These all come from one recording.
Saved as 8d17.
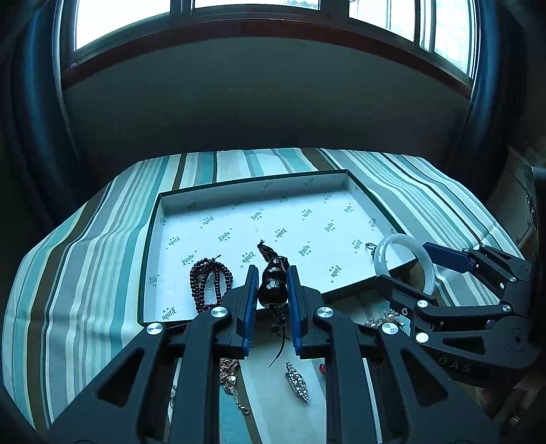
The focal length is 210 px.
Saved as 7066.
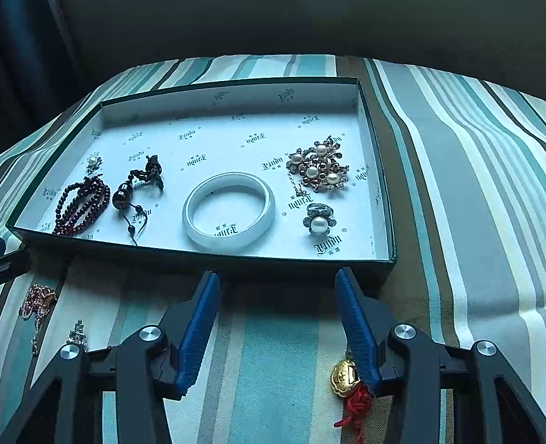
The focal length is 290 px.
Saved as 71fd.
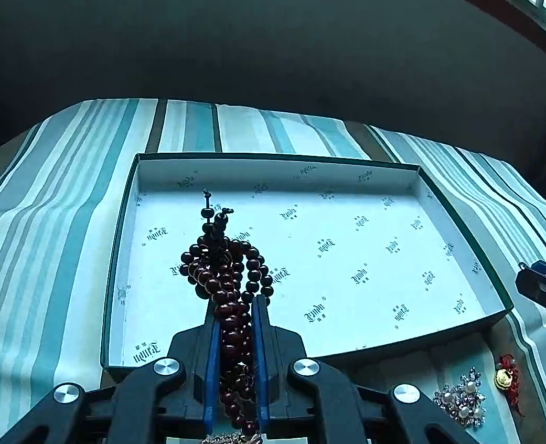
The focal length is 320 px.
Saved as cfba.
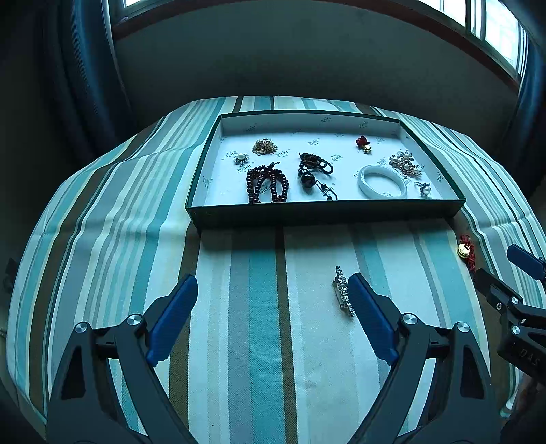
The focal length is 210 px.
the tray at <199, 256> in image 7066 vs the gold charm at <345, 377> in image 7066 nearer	the gold charm
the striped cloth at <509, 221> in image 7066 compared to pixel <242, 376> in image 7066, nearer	pixel <242, 376> in image 7066
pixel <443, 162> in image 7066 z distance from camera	22.6 centimeters
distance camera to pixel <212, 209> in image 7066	21.9 centimeters
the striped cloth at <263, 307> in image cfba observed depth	16.1 centimeters
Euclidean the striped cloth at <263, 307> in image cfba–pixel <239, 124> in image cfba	28.7 centimeters
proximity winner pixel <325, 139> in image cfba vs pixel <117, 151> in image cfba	pixel <325, 139> in image cfba
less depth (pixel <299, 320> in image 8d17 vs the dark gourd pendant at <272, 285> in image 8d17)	pixel <299, 320> in image 8d17
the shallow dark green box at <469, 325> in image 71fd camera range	21.5 centimeters
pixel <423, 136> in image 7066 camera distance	25.2 centimeters
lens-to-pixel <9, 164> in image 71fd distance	33.5 centimeters
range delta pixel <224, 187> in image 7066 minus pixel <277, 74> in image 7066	-12.9 centimeters
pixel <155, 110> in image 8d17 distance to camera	57.5 centimeters
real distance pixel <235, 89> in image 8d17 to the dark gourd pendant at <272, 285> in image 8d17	69.4 centimeters
